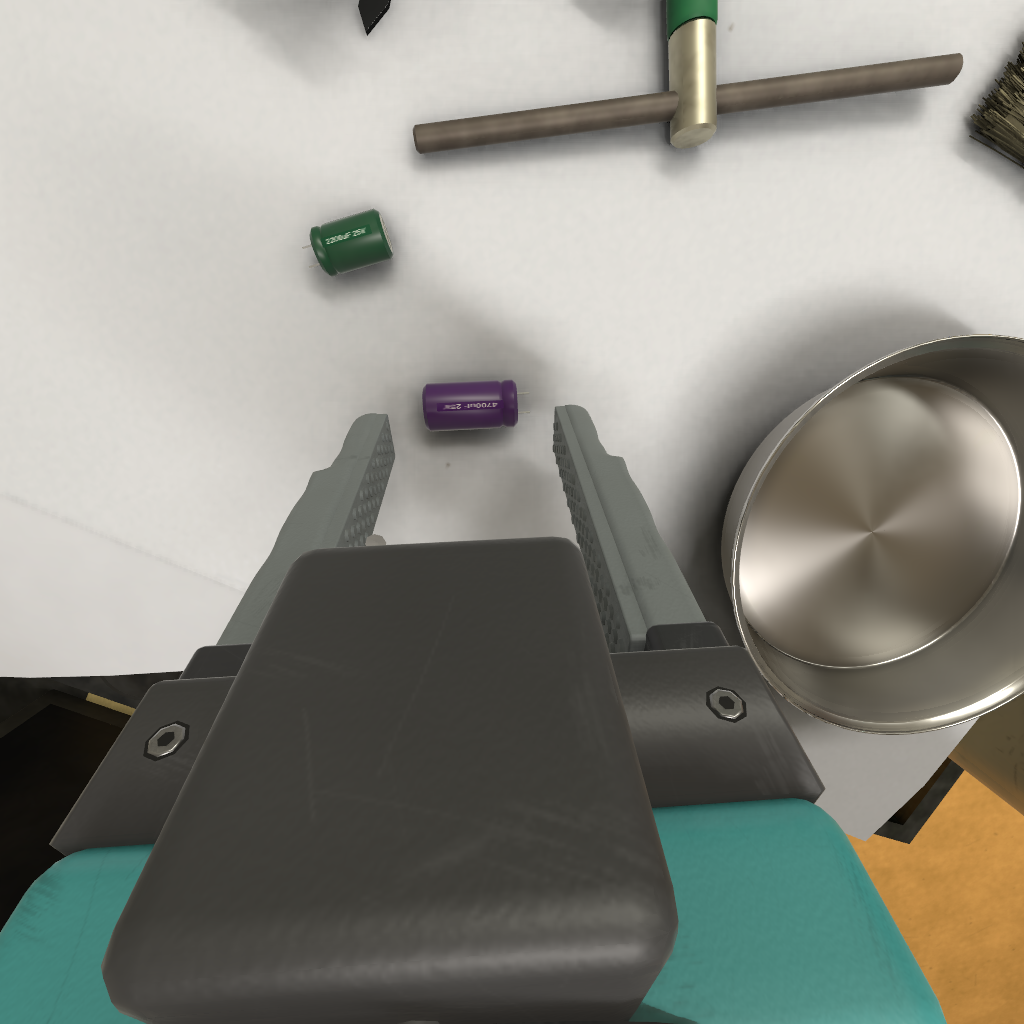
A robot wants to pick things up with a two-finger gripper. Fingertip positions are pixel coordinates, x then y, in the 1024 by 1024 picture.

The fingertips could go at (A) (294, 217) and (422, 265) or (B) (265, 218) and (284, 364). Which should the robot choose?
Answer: A

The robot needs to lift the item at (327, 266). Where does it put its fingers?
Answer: [[338, 192], [374, 303]]

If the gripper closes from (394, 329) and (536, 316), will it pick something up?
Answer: No

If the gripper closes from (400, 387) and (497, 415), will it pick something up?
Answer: No

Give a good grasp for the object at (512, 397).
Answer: [[468, 351], [472, 455]]

